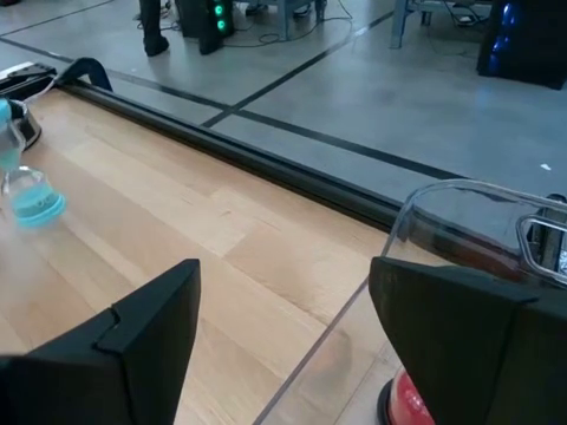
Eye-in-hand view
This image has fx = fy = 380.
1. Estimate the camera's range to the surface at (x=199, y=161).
The camera is 1.4 feet from the surface at (x=199, y=161).
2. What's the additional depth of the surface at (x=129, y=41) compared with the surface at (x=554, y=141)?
It's 5.5 feet deeper.
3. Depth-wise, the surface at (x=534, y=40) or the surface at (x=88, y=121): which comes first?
The surface at (x=88, y=121).
